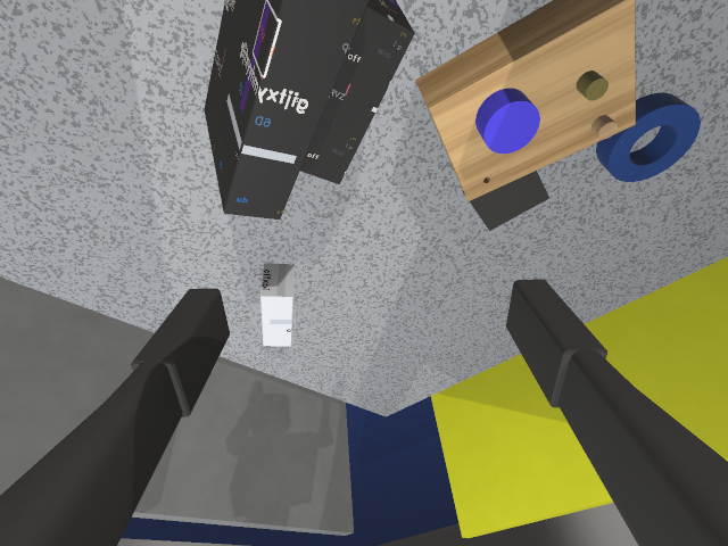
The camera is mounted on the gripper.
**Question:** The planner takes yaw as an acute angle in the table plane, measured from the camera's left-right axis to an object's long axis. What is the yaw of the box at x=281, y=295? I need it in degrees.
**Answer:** approx. 81°

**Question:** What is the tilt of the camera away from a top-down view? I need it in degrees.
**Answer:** approx. 47°

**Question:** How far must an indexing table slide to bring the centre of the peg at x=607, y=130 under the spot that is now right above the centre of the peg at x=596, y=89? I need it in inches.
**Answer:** approx. 1.3 in

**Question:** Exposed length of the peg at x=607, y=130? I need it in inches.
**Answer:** approx. 0.4 in

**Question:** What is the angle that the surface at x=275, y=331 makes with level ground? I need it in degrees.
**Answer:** approx. 0°

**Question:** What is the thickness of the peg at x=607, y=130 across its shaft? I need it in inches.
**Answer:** approx. 0.4 in

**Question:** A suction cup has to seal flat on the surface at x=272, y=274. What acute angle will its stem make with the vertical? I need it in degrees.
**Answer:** approx. 90°

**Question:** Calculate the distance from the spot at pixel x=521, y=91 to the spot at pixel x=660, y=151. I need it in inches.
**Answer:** approx. 6.1 in

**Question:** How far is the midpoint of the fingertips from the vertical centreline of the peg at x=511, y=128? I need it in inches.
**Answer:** approx. 3.8 in

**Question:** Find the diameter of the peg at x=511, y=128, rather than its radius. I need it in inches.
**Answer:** approx. 1.2 in

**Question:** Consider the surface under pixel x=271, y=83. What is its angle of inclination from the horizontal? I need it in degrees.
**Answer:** approx. 15°

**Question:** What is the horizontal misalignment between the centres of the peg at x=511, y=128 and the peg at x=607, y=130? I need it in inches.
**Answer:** approx. 2.6 in

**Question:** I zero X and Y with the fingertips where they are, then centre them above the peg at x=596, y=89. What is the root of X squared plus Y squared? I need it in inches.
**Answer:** approx. 5.5 in

